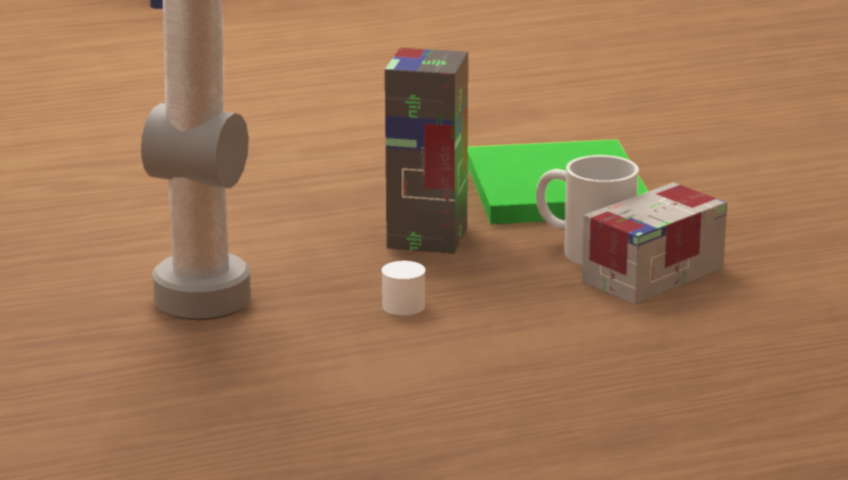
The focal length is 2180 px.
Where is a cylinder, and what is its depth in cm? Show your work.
Location: (403, 288)
Endpoints: (403, 261), (403, 314)
Span in pixels = 314 - 261 = 53 px
True span ≈ 5.2 cm
Distance = focal length * true span / span in pixels = 2180 * 5.2 / 53 = 213.9 cm
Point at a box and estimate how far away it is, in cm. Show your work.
Location: (426, 149)
Endpoints: (426, 49), (426, 251)
Span in pixels = 251 - 49 = 202 px
True span ≈ 20.3 cm
Distance = focal length * true span / span in pixels = 2180 * 20.3 / 202 = 219.1 cm
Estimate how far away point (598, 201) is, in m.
2.131
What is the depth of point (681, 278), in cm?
211.3
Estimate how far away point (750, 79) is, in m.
2.678
